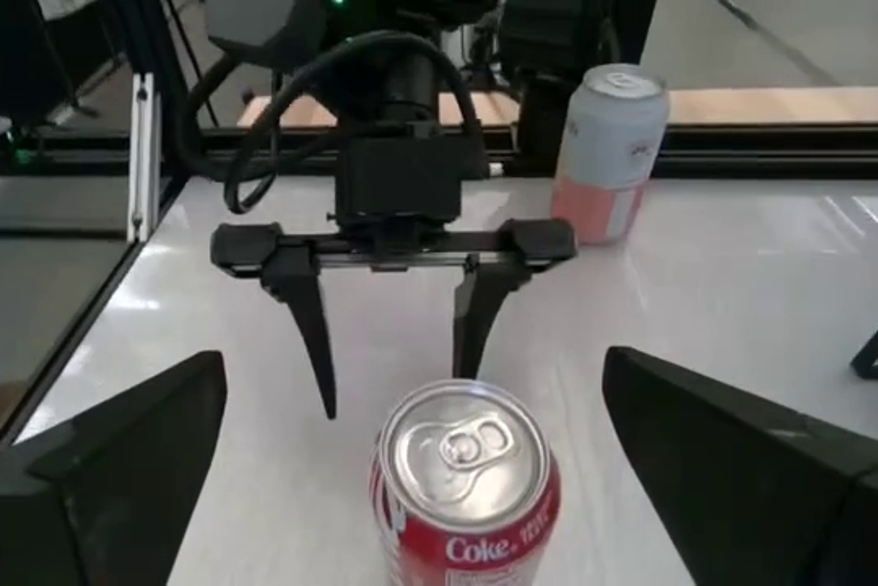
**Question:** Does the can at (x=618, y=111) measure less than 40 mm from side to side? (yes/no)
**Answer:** No.

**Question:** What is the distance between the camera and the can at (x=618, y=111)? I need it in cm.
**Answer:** 34.3 cm.

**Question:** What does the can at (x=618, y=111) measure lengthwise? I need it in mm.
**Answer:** 129 mm.

